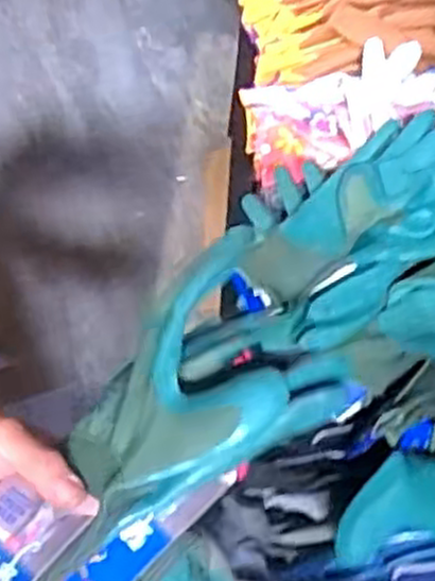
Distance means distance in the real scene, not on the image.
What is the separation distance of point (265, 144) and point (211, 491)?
1.799 ft

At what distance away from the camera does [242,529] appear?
67.9 cm

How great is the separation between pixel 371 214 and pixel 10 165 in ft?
3.798

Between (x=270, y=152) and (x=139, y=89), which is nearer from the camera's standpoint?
(x=270, y=152)

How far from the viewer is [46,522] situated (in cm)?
41.0

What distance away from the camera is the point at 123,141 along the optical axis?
179.0cm

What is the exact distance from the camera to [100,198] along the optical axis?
5.605 feet

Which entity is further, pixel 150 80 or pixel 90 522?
pixel 150 80

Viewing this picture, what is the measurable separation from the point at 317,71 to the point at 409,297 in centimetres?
29.7

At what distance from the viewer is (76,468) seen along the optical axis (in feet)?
1.419

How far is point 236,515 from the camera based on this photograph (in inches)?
26.92

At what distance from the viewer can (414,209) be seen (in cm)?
74.4

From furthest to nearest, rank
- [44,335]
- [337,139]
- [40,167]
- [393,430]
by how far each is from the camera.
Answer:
[40,167]
[44,335]
[337,139]
[393,430]

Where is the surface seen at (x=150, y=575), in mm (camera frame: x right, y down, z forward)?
(-33, 137, 396)

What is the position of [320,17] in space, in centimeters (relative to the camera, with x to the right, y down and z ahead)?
(11.2, -29.7, 92.3)

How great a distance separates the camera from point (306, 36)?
91.9 cm

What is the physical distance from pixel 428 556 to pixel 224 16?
155.6 centimetres

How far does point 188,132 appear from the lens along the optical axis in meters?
1.826

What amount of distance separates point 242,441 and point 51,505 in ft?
0.337

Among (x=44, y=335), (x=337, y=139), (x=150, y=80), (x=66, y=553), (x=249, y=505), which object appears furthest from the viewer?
(x=150, y=80)

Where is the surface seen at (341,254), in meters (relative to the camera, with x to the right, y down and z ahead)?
(0.104, -0.030, 0.717)

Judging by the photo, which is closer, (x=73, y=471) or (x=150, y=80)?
(x=73, y=471)

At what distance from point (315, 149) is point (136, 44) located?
1.163 meters
